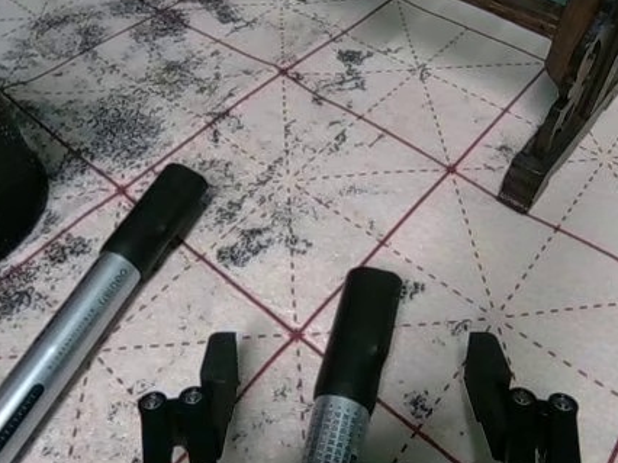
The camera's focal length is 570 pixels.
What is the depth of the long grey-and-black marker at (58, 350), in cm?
17.2
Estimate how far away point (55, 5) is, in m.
0.34
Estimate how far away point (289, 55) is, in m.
0.30
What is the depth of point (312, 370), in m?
0.19
